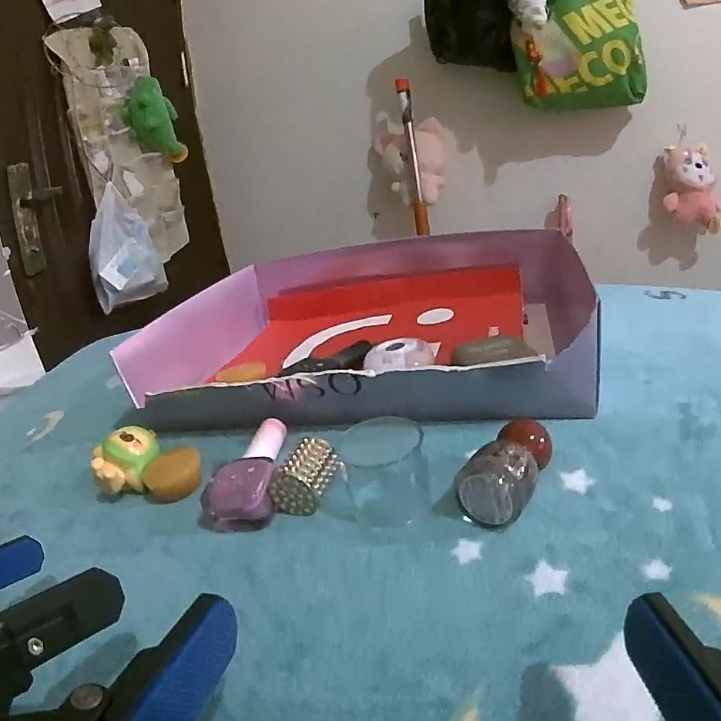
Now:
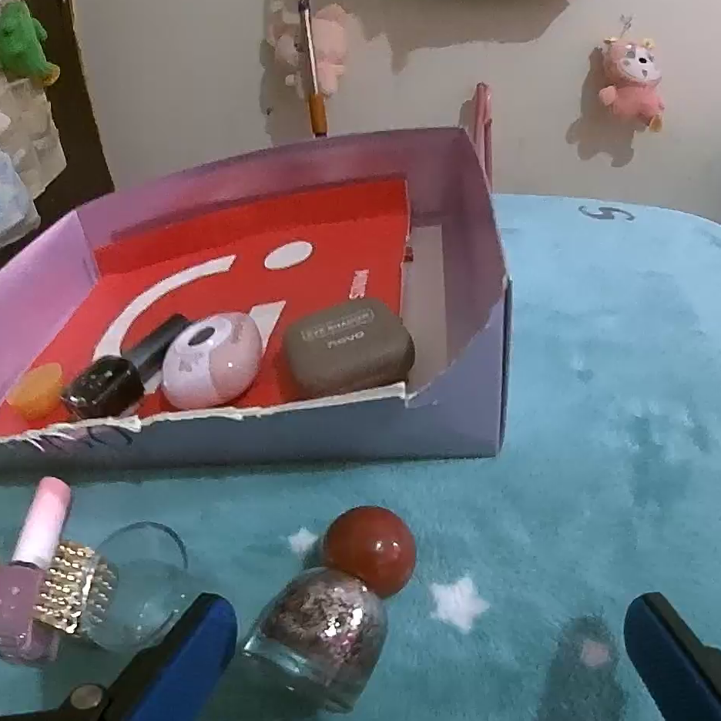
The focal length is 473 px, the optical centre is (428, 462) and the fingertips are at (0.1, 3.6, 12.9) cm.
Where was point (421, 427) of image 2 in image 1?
[549, 391]
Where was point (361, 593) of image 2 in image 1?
[526, 451]
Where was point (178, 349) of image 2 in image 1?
[377, 352]
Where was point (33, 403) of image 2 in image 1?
[245, 380]
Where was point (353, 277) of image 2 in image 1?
[488, 330]
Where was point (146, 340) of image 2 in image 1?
[339, 353]
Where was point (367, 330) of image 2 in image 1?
[508, 348]
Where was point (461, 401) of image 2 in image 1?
[574, 374]
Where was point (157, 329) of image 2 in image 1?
[346, 348]
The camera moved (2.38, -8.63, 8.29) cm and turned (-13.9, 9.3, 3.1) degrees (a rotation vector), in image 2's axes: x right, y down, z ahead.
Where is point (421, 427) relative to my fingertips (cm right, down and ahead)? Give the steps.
In image 1: (549, 391)
Lens distortion: small
Corrected for the turn = (549, 391) rotated by (13.9, -9.3, -3.1) degrees = (468, 266)
Shift in y = 266 − 427 = -161 px
Pixels from centre = 266 − 462 = -196 px
Depth = (focal length × move down − pixels from centre × move ahead) ÷ shift = (473 × (-8.63) − (-196) × 8.29) ÷ (-161) = (-4081.99 − (-1624.84)) ÷ (-161) = -2457.15 ÷ (-161) = 15.3 cm
Right of the camera = (x − centre x) × depth ÷ focal length = (421 − 428) × 15.3 ÷ 473 = -0.2 cm
Down from the camera = (y − centre y) × depth ÷ focal length = (427 − 462) × 15.3 ÷ 473 = -1.1 cm
Offset = (right, down, depth) − fingertips = (-0.2, -1.1, 15.3) − (0.1, 3.6, 12.9) = (-0.3, -4.7, 2.4) cm
Between the fingers? no
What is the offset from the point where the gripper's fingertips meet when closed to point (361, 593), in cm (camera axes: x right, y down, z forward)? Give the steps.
In image 1: (526, 451)
Lens distortion: small
Corrected for the turn = (526, 451) rotated by (13.9, -9.3, -3.1) degrees = (446, 331)
Shift in y = 331 − 593 = -262 px
Pixels from centre = 331 − 462 = -131 px
Depth = (focal length × move down − pixels from centre × move ahead) ÷ shift = (473 × (-8.63) − (-131) × 8.29) ÷ (-262) = (-4081.99 − (-1085.99)) ÷ (-262) = -2996 ÷ (-262) = 11.4 cm
Right of the camera ≈ -1.7 cm
Down from the camera ≈ 3.3 cm
Offset = (right, down, depth) − fingertips = (-1.7, 3.3, 11.4) − (0.1, 3.6, 12.9) = (-1.8, -0.3, -1.5) cm
Between the fingers? yes
